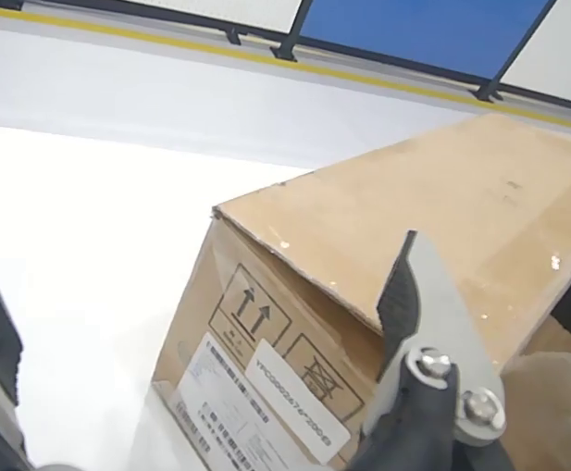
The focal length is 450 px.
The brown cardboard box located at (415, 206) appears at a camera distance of 9.1in.
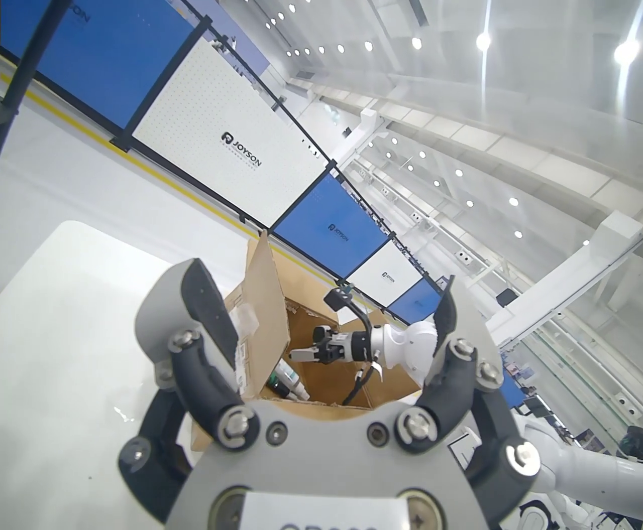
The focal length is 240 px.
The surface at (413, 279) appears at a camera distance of 174.8in.
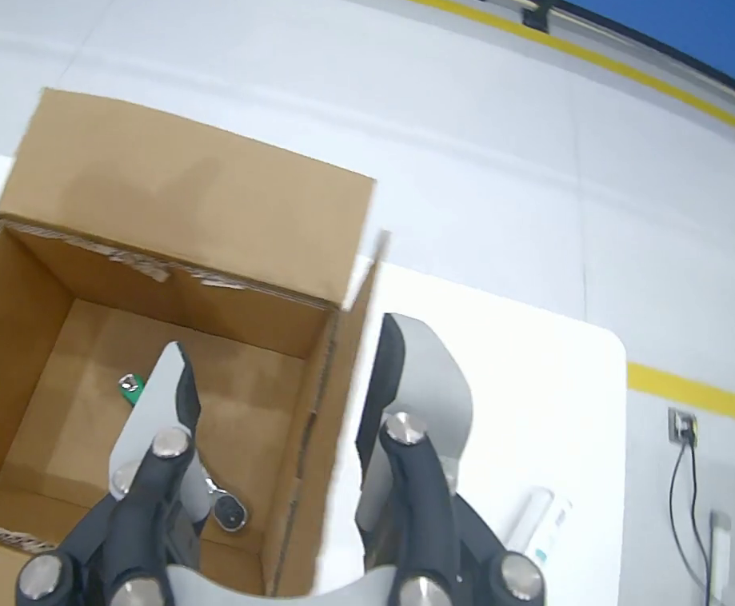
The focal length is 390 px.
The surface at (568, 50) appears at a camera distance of 82.9in.
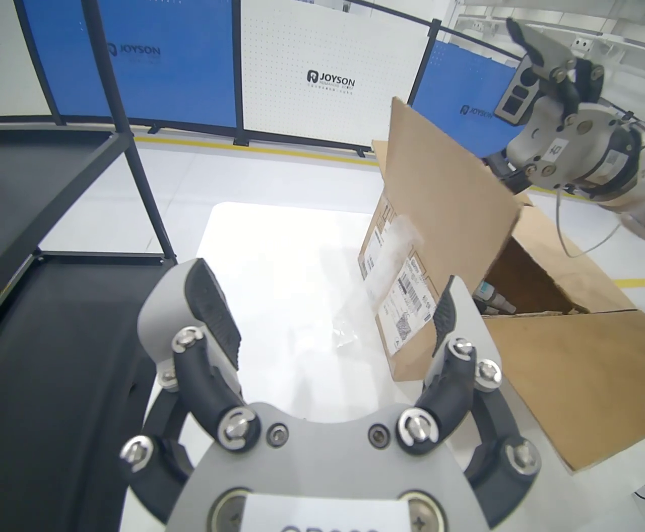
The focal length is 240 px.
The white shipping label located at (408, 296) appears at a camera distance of 11.5in.
